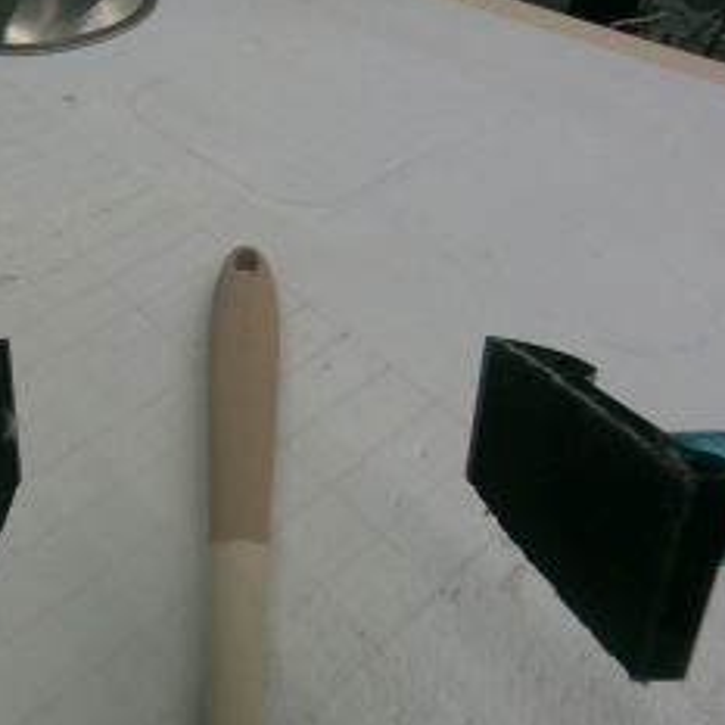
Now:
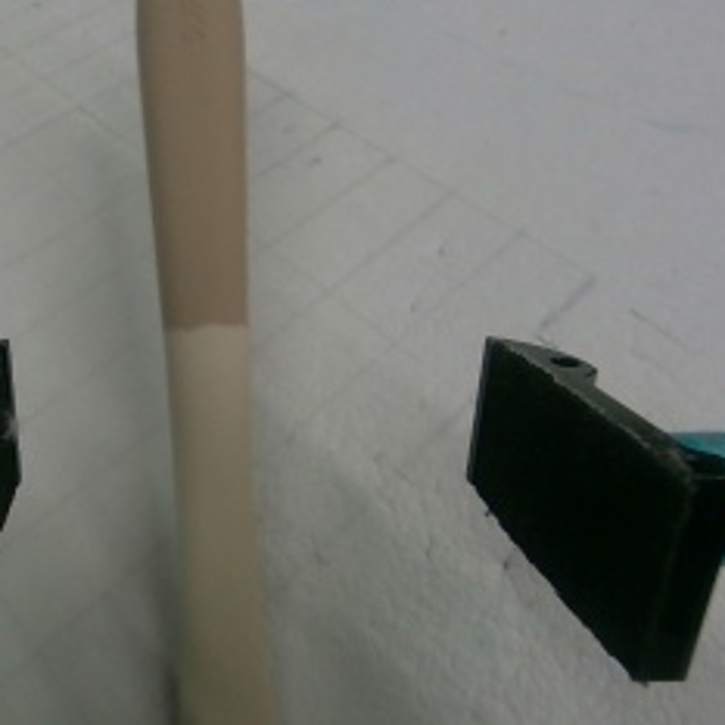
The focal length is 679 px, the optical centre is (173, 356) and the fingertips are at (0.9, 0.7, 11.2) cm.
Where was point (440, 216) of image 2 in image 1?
[425, 422]
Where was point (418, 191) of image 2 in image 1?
[408, 398]
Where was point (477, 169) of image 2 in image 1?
[458, 380]
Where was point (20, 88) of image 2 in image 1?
[89, 287]
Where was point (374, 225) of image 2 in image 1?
[371, 427]
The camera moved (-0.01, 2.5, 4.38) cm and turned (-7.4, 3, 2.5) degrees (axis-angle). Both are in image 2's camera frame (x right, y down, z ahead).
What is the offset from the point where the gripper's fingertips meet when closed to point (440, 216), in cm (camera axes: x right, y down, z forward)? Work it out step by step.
In image 1: (425, 422)
Lens distortion: small
Without the rotation = (425, 422) rotated by (7.4, -3, -2.5) degrees = (385, 324)
Disparity in y = 324 - 216 = 108 px
Pixels from centre = 324 - 356 = -32 px
Depth = (focal length * move down - pixels from centre * move ahead) / disparity = (679 * 2.5 - (-32) * 4.38) / 108 = (1697.5 - (-140.16)) / 108 = 1837.66 / 108 = 17.0 cm
Right of the camera = (x - centre x) * depth / focal length = (440 - 173) * 17.0 / 679 = 6.7 cm
Down from the camera = (y - centre y) * depth / focal length = (216 - 356) * 17.0 / 679 = -3.5 cm
Offset = (right, down, depth) - fingertips = (6.7, -3.5, 17.0) - (0.9, 0.7, 11.2) = (5.8, -4.2, 5.8) cm
Between the fingers? no
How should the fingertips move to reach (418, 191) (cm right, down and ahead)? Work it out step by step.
In image 1: (408, 398)
Lens distortion: small
Without the rotation = (408, 398) rotated by (7.4, -3, -2.5) degrees = (369, 301)
Disparity in y = 301 - 191 = 110 px
Pixels from centre = 301 - 356 = -55 px
Depth = (focal length * move down - pixels from centre * move ahead) / disparity = (679 * 2.5 - (-55) * 4.38) / 110 = (1697.5 - (-240.9)) / 110 = 1938.4 / 110 = 17.6 cm
Right of the camera = (x - centre x) * depth / focal length = (418 - 173) * 17.6 / 679 = 6.4 cm
Down from the camera = (y - centre y) * depth / focal length = (191 - 356) * 17.6 / 679 = -4.3 cm
Offset = (right, down, depth) - fingertips = (6.4, -4.3, 17.6) - (0.9, 0.7, 11.2) = (5.5, -5.0, 6.4) cm
Between the fingers? no
